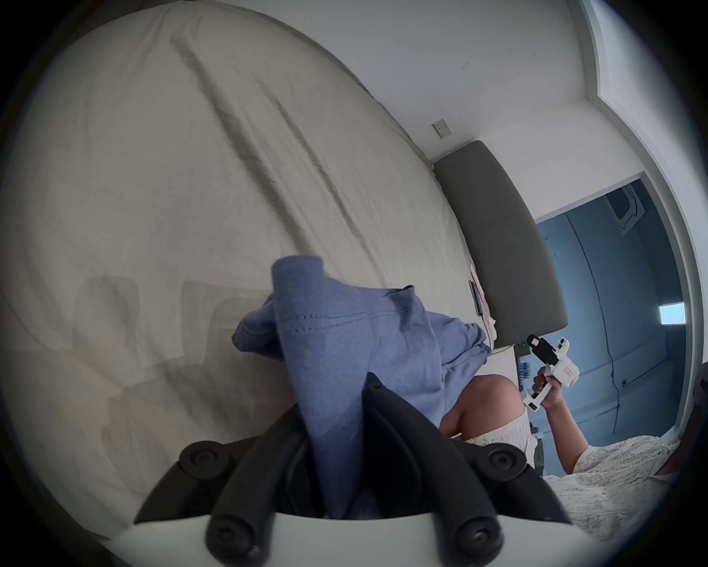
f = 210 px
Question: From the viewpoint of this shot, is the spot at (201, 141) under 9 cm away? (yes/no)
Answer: No.

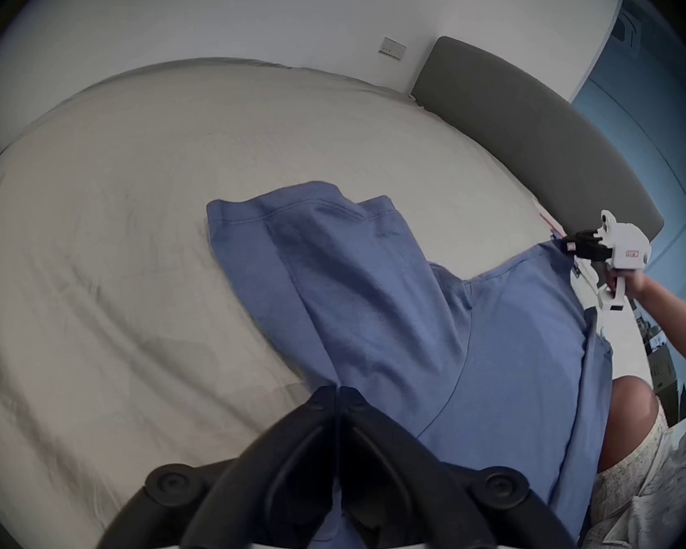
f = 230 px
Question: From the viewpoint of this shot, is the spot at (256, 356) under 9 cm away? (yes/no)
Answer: No.

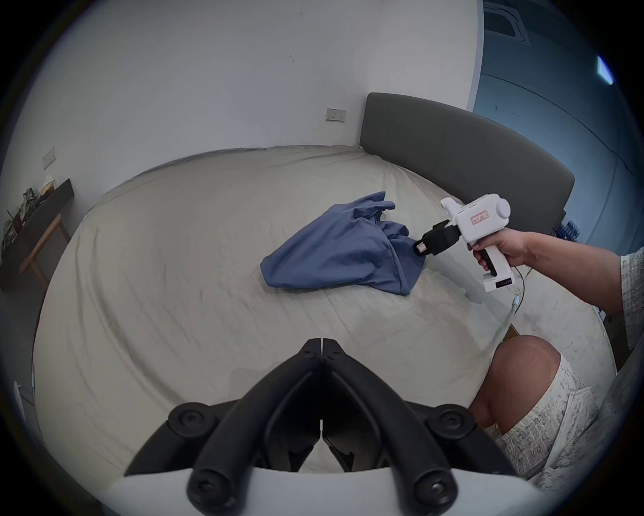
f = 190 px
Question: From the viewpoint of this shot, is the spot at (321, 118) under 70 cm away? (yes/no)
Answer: No.

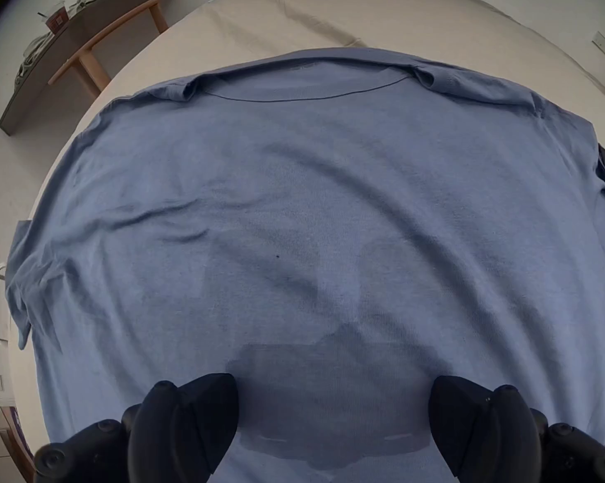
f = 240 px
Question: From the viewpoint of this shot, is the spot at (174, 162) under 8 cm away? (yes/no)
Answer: No.

